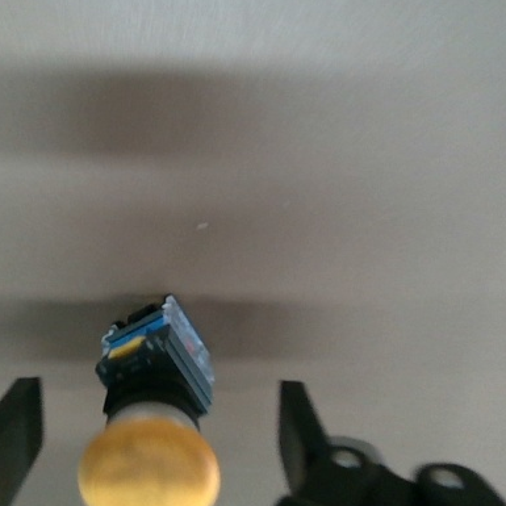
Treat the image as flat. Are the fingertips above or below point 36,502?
above
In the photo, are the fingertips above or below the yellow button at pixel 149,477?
above
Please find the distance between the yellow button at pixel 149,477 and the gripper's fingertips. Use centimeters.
3.2
